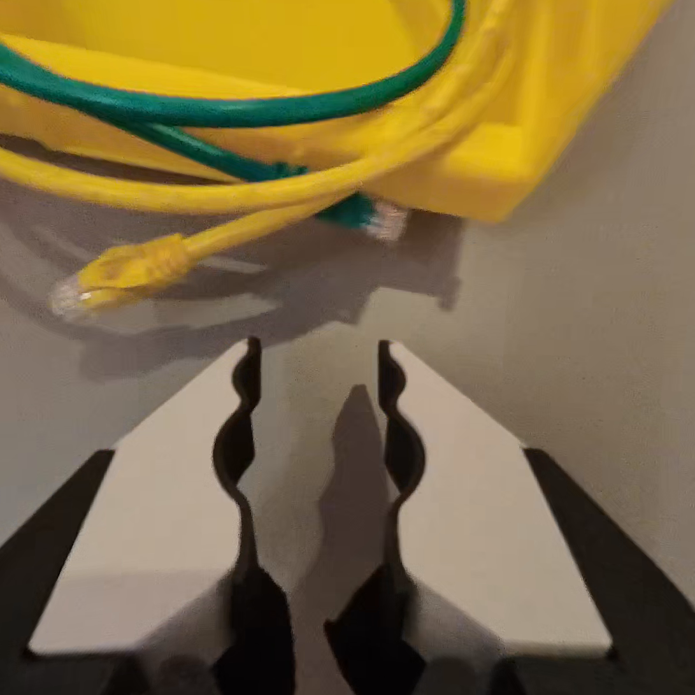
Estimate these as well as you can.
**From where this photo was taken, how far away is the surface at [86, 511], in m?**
Around 0.077 metres.

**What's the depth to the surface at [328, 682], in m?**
Close to 0.154 metres.

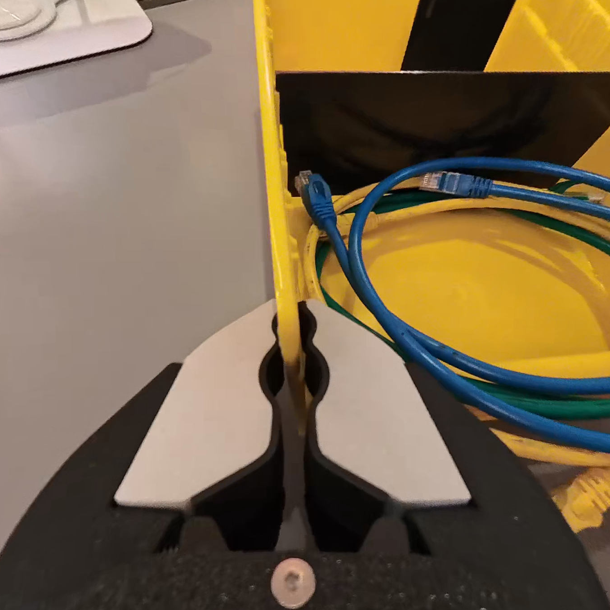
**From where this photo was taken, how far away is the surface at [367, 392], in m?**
Around 0.084 metres.

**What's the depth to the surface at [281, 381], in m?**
Close to 0.105 metres.

